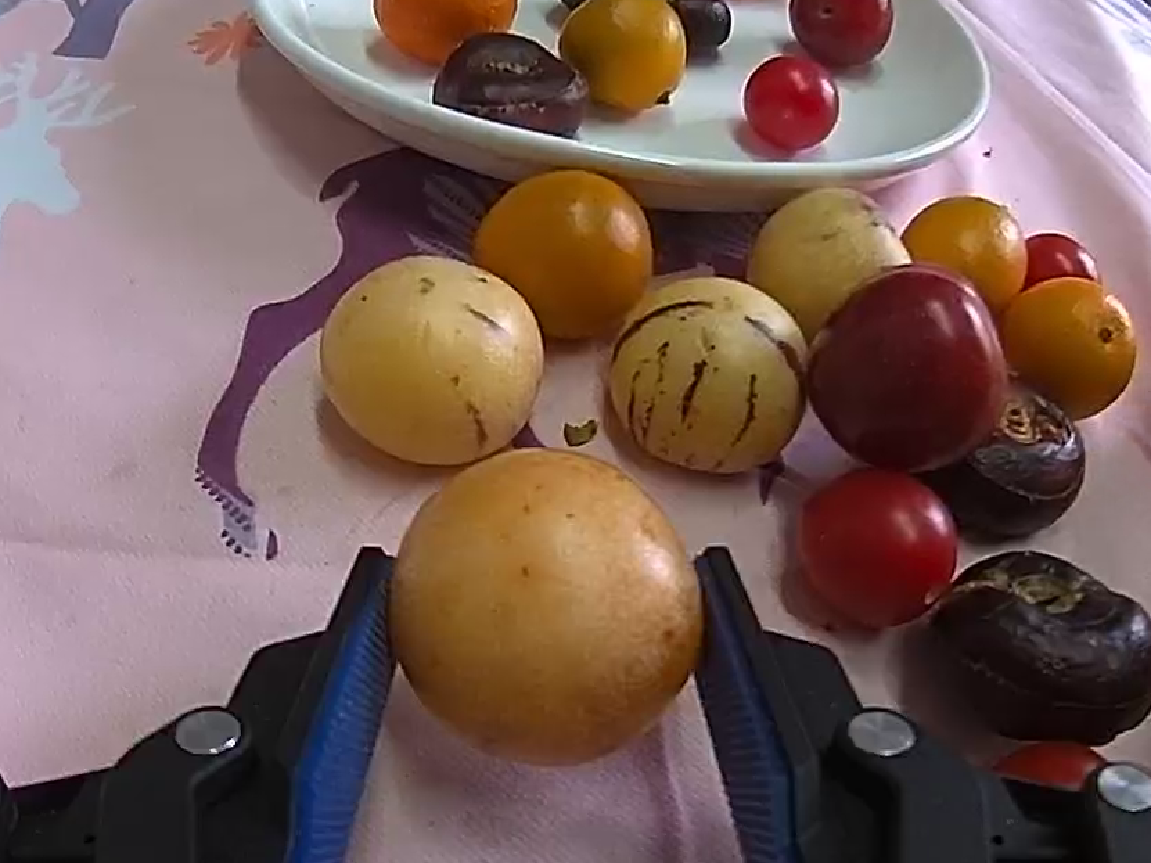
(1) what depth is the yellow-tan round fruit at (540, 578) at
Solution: Approximately 10.1cm
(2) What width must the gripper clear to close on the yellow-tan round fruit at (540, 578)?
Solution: Approximately 4.1cm
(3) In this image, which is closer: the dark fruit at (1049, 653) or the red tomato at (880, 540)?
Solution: The dark fruit
